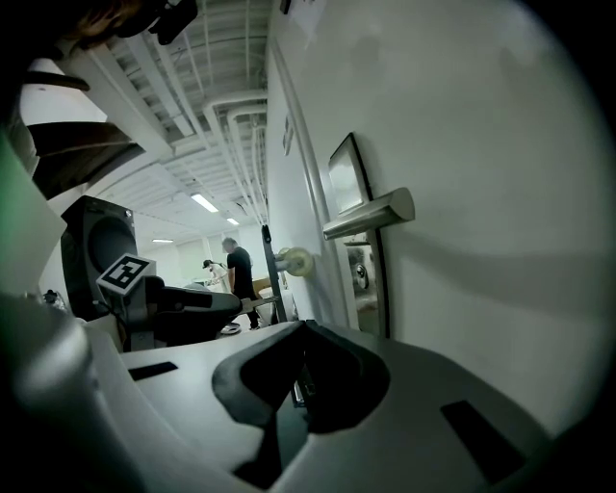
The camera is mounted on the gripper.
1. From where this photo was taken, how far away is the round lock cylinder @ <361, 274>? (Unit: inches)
about 8.2 in
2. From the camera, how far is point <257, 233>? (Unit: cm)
about 531.1 cm
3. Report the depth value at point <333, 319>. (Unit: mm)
about 489 mm
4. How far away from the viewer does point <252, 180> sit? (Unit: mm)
about 2322 mm
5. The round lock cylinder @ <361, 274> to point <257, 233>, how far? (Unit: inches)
about 216.4 in
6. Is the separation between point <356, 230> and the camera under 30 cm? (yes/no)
yes
